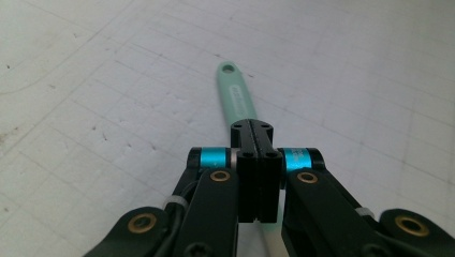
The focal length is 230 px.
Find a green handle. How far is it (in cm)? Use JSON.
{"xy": [234, 93], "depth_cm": 14.6}
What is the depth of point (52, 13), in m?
0.186
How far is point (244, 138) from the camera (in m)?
0.086
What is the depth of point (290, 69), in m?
0.162
